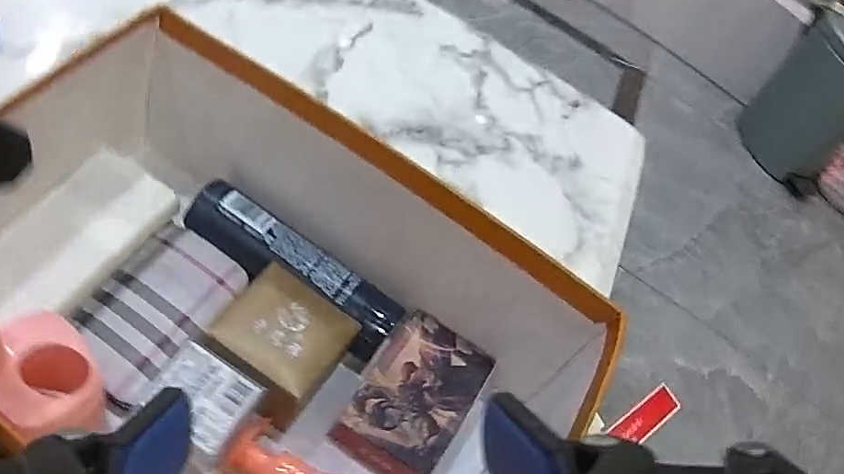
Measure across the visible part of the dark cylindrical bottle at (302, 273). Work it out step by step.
Physical size ~ 13.3 cm
Edges: (199, 194), (385, 336)
Apparent size = sqrt((385 - 199)**2 + (336 - 194)**2) = 234 px
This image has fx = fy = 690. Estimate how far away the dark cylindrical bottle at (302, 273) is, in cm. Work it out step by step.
Distance = focal length * physical size / apparent size = 690 * 13.3 / 234 = 39.2 cm
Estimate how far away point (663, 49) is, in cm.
164.2
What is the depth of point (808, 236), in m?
1.372
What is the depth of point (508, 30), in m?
1.456
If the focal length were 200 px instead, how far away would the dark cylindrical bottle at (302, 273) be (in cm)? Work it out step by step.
Distance = focal length * physical size / apparent size = 200 * 13.3 / 234 = 11.4 cm
